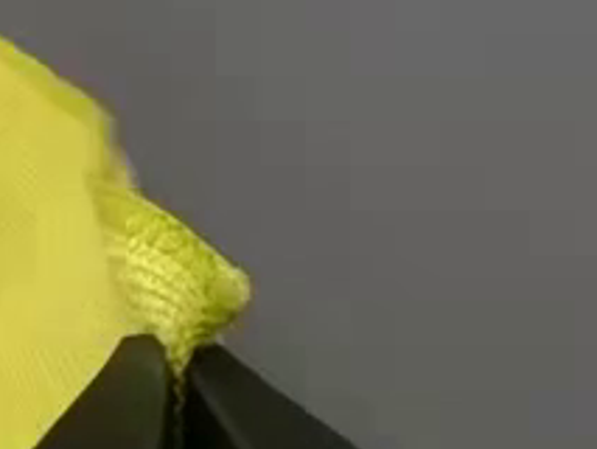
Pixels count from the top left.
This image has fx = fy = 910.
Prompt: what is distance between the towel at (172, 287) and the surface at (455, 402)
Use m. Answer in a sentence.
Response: The towel at (172, 287) and the surface at (455, 402) sit about 0.153 m from each other.

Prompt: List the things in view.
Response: Yellow fabric, dark gripper fingers, plain grey surface.

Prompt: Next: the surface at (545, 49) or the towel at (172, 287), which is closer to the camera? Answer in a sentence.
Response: Of the surface at (545, 49) and the towel at (172, 287), nearest the camera position is the towel at (172, 287).

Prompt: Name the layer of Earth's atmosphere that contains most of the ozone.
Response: Most of the ozone is found in the stratosphere.

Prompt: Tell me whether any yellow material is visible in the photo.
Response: Yes, there is.

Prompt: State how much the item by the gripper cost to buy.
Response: Can't tell from the photo.

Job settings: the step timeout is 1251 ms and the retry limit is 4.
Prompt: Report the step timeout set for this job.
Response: The step timeout is 1251 ms.

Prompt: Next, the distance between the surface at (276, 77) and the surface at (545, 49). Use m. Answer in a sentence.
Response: A string stretched from the surface at (276, 77) to the surface at (545, 49) would measure 0.086 m.

